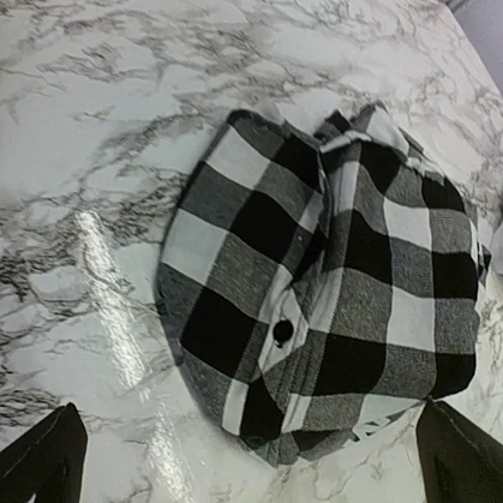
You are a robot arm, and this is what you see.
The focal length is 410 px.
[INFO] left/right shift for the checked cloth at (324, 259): right 45 millimeters
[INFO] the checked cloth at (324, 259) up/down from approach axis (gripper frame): down 33 millimeters
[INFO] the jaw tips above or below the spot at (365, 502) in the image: above
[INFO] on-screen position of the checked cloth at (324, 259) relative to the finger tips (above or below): above
